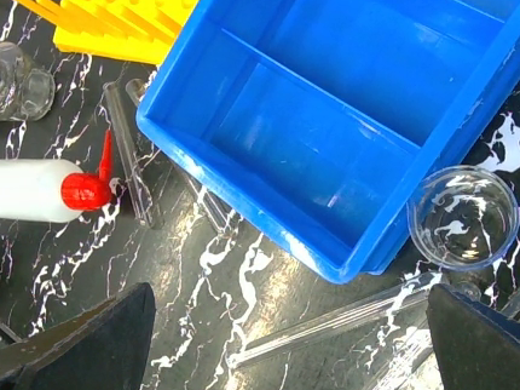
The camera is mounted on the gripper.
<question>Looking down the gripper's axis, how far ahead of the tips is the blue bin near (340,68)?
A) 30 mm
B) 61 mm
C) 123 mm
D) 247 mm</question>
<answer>D) 247 mm</answer>
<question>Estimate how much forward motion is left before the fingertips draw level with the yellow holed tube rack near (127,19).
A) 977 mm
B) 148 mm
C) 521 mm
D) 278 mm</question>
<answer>D) 278 mm</answer>
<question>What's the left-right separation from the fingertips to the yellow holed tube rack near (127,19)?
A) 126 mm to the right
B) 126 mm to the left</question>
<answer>B) 126 mm to the left</answer>
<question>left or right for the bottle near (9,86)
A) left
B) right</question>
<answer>A) left</answer>
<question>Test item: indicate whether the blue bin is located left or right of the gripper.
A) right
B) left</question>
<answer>A) right</answer>
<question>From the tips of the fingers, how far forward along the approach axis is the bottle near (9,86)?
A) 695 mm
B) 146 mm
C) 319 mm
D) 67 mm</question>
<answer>C) 319 mm</answer>
